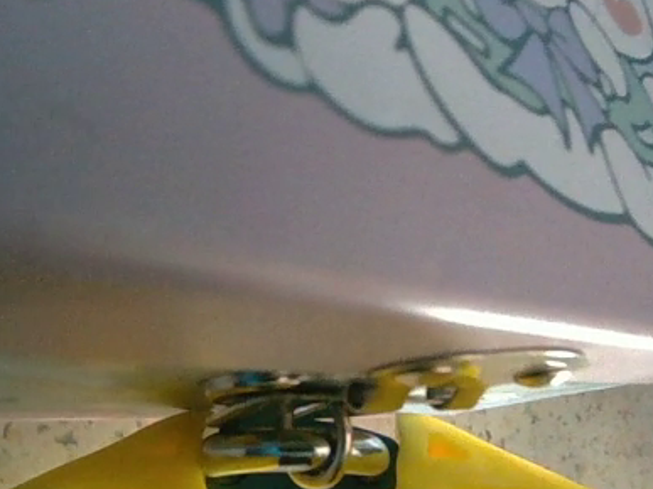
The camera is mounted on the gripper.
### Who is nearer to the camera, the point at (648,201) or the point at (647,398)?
point at (648,201)

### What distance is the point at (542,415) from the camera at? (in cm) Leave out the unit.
21.1

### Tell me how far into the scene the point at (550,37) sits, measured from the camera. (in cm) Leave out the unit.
6.2

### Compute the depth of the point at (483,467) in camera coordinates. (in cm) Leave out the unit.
7.6

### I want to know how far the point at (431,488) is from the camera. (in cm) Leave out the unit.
7.2

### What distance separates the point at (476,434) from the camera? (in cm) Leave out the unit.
18.8

